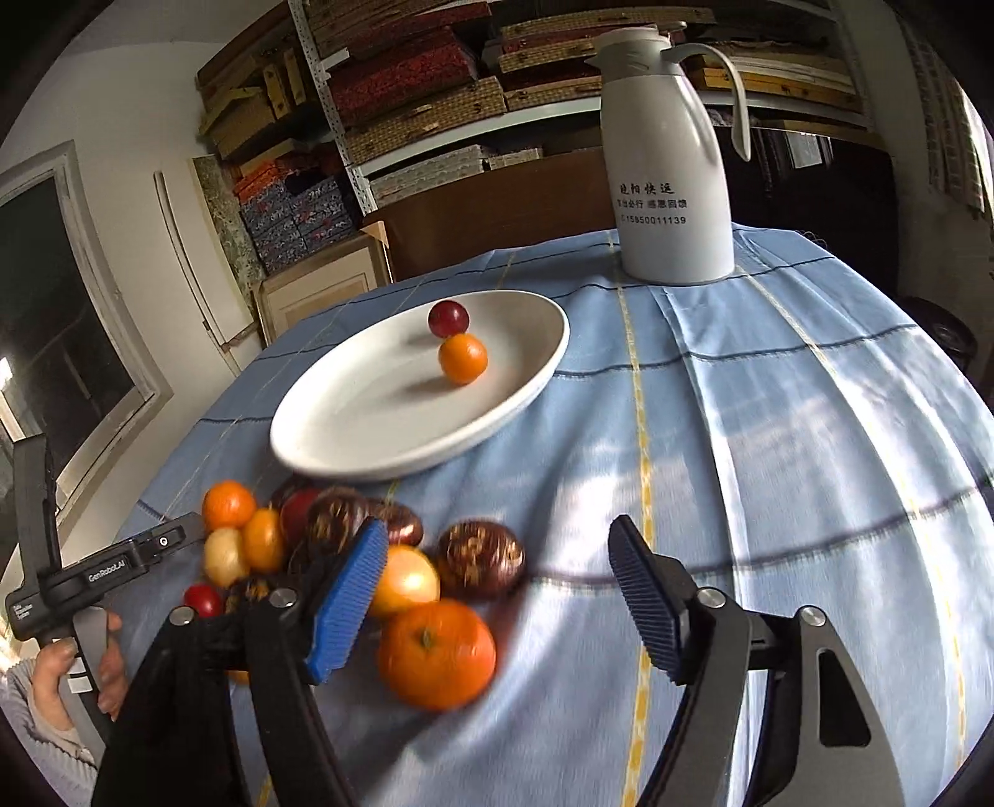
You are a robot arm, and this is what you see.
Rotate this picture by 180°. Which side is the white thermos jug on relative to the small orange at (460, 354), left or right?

Left.

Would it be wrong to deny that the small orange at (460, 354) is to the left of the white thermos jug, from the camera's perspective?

Yes.

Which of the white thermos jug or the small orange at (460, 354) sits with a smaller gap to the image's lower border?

The small orange.

